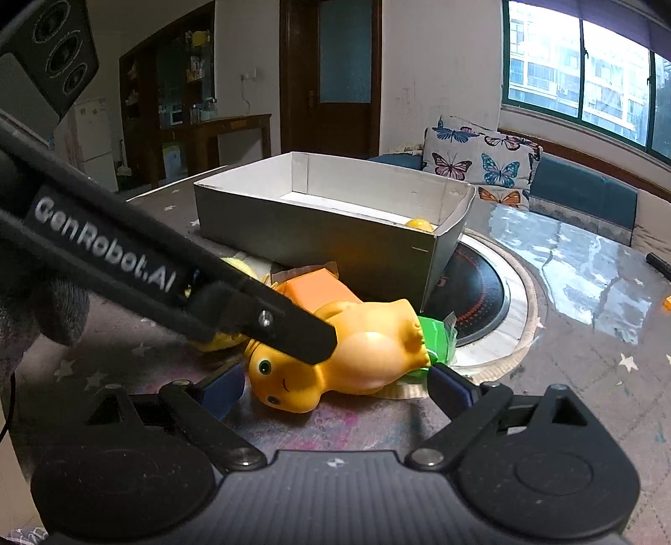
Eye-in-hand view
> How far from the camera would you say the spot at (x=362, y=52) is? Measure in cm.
195.9 cm
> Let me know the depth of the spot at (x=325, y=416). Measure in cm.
16.7 cm
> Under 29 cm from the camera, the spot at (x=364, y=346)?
Yes
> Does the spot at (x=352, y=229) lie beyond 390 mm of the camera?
No
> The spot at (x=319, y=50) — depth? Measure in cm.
210.2 cm
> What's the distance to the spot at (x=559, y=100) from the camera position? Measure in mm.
1670 mm
